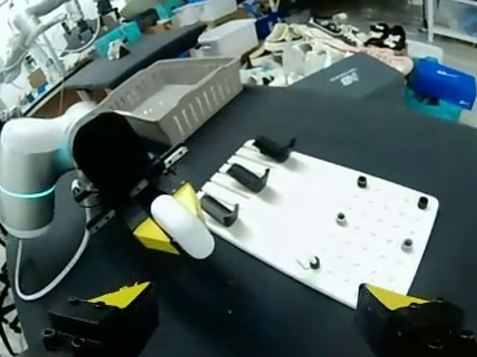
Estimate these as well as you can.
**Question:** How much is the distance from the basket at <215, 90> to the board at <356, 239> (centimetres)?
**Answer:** 40.5 centimetres

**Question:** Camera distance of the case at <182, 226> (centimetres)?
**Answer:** 18.3 centimetres

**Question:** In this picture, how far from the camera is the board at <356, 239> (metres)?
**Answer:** 0.278 metres

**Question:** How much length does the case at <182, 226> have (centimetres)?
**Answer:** 5.8 centimetres

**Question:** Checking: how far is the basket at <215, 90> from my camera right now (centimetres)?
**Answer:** 52.8 centimetres

